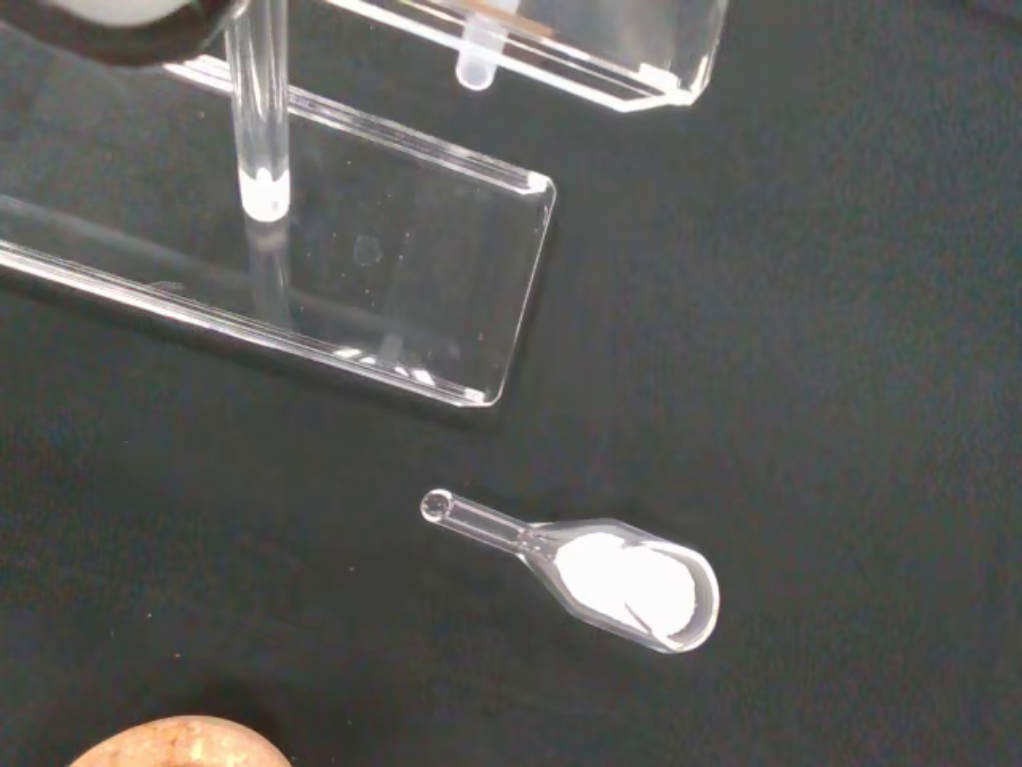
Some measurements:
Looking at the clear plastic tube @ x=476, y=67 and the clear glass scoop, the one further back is the clear glass scoop.
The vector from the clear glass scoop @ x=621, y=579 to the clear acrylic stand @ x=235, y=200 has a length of 0.19 m.
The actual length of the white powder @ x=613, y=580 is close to 0.05 m.
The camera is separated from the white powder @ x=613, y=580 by 0.34 m.
